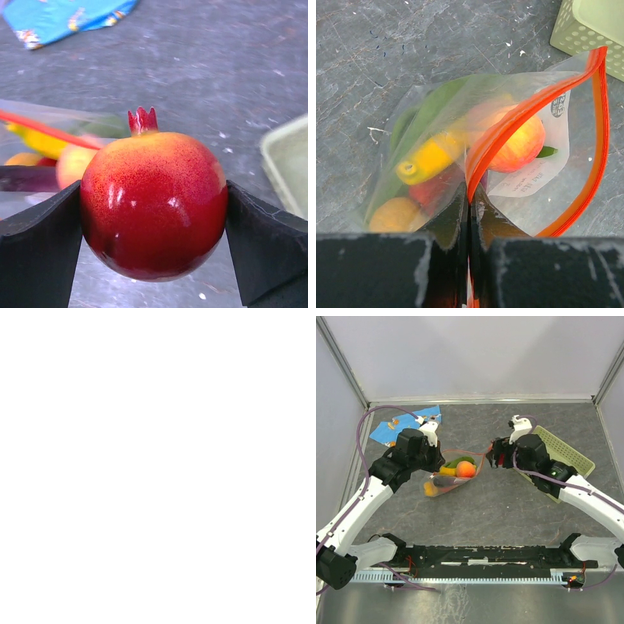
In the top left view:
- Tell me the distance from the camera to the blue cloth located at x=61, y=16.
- 51.3 centimetres
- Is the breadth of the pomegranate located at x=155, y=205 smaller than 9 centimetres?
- yes
